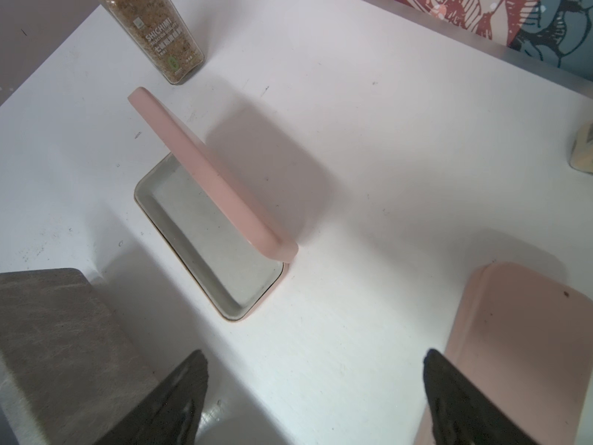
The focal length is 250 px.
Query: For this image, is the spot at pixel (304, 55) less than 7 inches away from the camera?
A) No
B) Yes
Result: A
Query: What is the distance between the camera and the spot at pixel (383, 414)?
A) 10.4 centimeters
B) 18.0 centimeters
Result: B
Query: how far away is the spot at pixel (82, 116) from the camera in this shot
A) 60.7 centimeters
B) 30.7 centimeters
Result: B
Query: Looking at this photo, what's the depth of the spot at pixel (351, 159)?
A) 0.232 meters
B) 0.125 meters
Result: A
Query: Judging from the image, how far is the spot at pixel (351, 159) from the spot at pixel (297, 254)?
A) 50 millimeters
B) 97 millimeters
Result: B
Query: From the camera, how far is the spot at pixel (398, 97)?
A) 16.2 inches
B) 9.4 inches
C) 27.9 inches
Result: B
